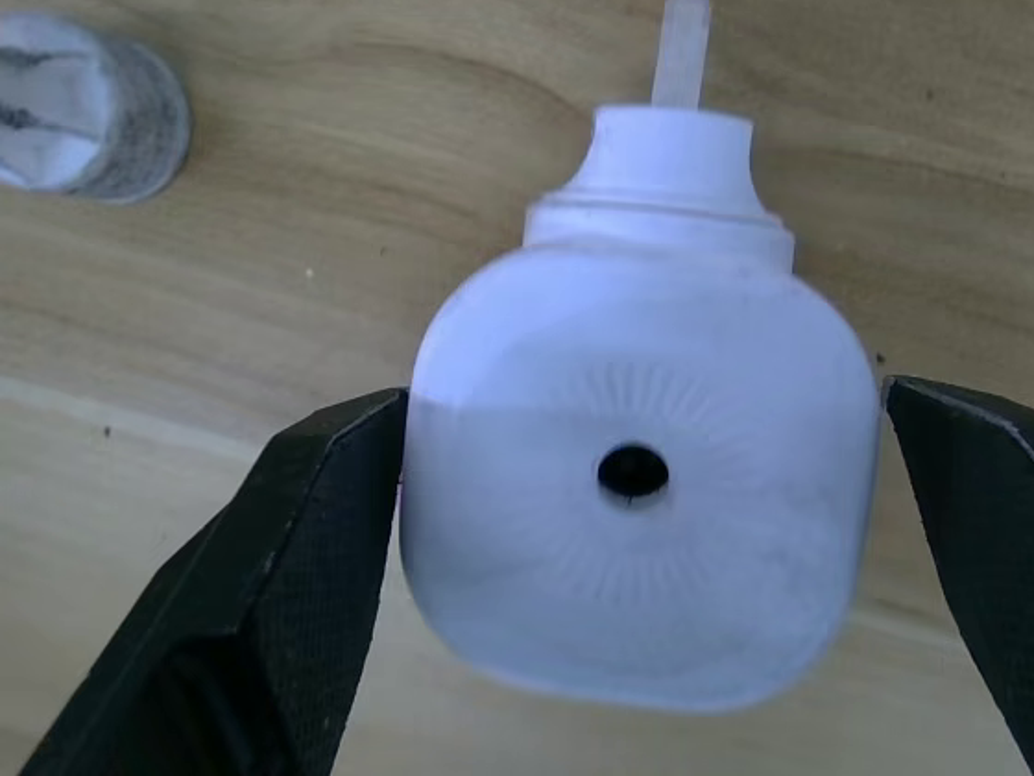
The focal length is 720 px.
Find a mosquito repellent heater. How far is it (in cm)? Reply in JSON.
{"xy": [636, 490], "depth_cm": 8.8}
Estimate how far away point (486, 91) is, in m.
0.110
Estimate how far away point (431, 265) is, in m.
0.114
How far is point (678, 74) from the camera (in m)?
0.101
